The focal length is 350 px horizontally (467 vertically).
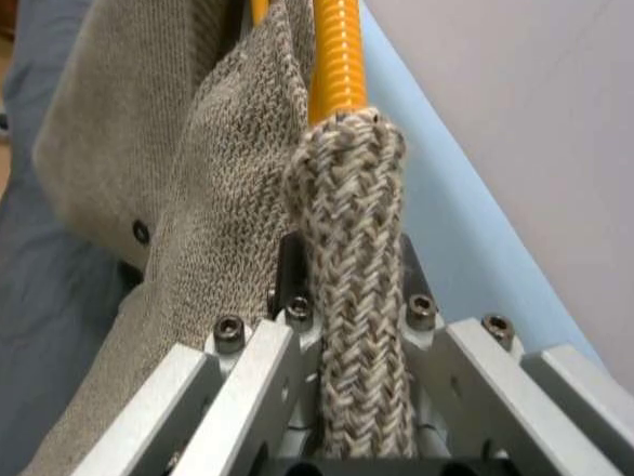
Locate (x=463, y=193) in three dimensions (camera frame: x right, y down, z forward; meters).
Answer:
(0.261, -0.060, 0.634)

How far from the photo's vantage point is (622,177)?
0.55m

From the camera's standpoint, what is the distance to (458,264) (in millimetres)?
611

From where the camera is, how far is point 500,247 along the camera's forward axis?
1.914 ft

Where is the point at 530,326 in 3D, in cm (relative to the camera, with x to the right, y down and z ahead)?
(31.5, 9.7, 52.8)

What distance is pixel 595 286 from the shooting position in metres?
0.58

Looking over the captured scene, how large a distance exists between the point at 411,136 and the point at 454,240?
6.71 inches

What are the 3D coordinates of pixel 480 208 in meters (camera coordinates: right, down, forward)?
(0.284, -0.039, 0.619)

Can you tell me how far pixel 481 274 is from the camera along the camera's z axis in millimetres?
582

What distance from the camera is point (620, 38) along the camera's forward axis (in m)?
0.54

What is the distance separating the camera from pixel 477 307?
578 mm

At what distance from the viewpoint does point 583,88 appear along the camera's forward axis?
583 millimetres

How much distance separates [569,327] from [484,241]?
150 mm

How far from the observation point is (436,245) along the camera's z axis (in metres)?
0.64
